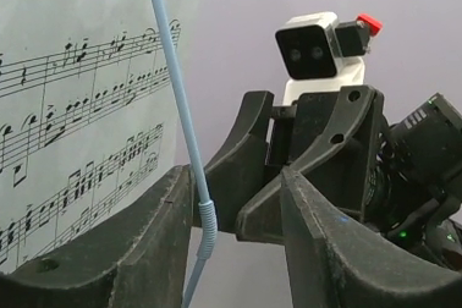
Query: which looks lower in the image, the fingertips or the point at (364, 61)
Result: the fingertips
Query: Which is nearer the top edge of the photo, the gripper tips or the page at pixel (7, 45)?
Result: the page at pixel (7, 45)
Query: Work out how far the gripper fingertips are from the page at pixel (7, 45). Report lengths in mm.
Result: 77
